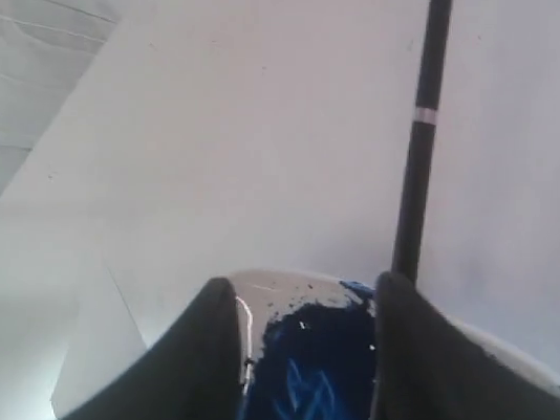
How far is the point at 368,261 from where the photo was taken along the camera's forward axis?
0.269 metres

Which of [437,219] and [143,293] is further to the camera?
[143,293]

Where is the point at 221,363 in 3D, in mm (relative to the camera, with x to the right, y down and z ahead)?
(-11, 30, 103)

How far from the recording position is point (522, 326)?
8.15 inches

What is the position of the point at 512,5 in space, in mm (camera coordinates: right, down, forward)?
(97, -85, 210)

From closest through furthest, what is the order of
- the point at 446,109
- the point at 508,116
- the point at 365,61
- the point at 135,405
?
1. the point at 135,405
2. the point at 508,116
3. the point at 446,109
4. the point at 365,61

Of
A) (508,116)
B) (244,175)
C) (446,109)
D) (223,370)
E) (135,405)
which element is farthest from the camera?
(244,175)

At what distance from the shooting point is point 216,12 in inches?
15.60

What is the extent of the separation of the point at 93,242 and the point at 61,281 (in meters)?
0.107

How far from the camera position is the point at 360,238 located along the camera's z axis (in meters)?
0.275

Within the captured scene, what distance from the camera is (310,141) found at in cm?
30.7

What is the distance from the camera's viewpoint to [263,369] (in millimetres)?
323

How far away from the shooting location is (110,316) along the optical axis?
0.524 meters

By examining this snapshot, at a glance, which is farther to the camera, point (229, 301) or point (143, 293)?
point (143, 293)

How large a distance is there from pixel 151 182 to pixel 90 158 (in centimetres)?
16.5

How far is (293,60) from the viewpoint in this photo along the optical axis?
1.056ft

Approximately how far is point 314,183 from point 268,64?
0.310 ft

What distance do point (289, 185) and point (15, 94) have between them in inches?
27.10

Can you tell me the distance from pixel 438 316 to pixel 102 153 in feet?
1.759

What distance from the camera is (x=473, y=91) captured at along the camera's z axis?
8.84 inches

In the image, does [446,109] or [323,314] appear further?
[323,314]

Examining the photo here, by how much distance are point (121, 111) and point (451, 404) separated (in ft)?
1.709

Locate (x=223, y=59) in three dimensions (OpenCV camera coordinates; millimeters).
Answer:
(-42, -114, 386)
